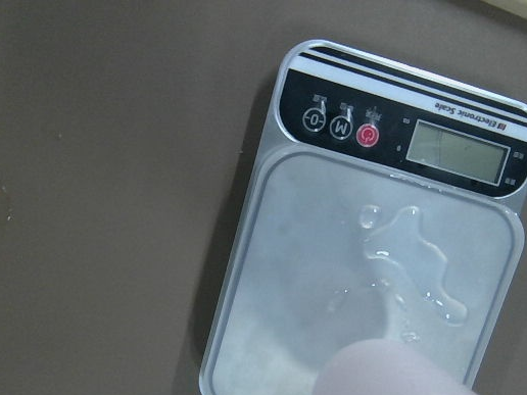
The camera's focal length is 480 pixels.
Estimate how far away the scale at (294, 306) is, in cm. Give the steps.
Actual span ≈ 14.5 cm
Edges: (240, 219), (507, 290)
Span in pixels = √((507 − 240)² + (290 − 219)²) = 276 px
Depth = focal length × actual span / span in pixels = 480 × 14.5 / 276 = 25.2 cm
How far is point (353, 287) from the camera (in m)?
0.24
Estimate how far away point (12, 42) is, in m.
0.24
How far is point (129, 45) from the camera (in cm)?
24.7
